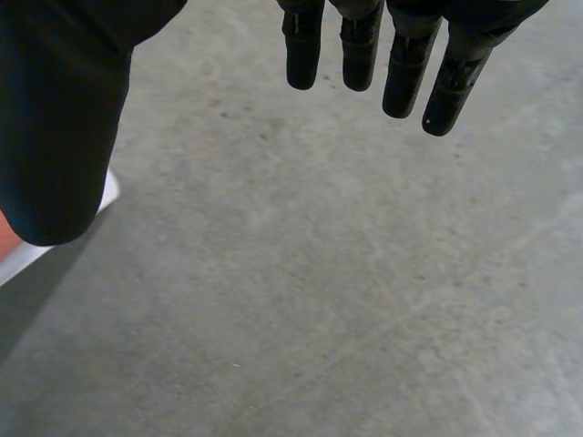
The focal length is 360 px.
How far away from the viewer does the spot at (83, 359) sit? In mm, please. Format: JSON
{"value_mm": 696}
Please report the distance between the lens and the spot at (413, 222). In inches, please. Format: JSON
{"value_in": 27.2}
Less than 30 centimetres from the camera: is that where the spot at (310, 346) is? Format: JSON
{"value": false}
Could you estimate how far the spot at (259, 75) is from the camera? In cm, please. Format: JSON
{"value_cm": 58.0}
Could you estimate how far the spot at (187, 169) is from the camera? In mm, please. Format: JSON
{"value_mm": 611}
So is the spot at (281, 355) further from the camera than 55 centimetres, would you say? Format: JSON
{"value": true}
